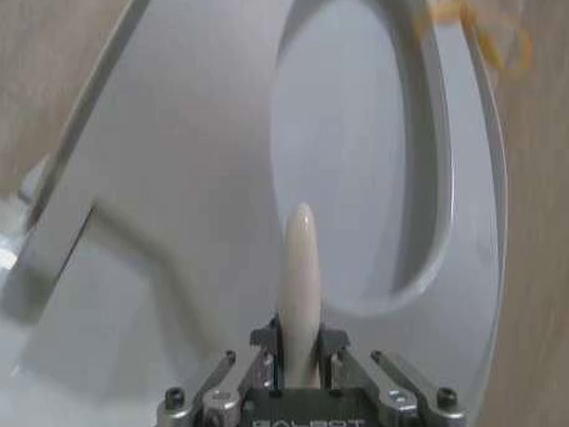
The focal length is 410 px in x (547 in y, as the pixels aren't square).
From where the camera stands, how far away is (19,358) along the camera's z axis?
0.248 m

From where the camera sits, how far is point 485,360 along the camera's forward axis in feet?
1.303

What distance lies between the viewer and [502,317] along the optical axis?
2.412 feet

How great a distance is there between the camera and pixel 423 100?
45.0 cm

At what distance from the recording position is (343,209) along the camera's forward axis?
40.2cm

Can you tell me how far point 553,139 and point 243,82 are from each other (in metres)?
0.756

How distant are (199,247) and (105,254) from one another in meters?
0.063

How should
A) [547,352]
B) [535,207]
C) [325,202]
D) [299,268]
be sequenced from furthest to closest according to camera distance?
1. [535,207]
2. [547,352]
3. [325,202]
4. [299,268]

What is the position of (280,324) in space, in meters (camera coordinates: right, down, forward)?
(-0.002, 0.040, 0.197)

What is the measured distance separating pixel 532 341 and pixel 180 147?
655 mm

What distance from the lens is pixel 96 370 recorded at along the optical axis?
0.889ft

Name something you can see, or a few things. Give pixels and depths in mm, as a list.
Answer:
- handle (302, 272): 193 mm

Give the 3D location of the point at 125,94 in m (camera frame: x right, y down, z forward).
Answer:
(-0.104, -0.058, 0.264)

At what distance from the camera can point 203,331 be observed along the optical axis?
1.007ft

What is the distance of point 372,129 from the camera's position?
0.442 m

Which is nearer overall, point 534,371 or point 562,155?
point 534,371

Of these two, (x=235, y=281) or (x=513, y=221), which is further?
(x=513, y=221)

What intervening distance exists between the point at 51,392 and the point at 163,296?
0.081 meters
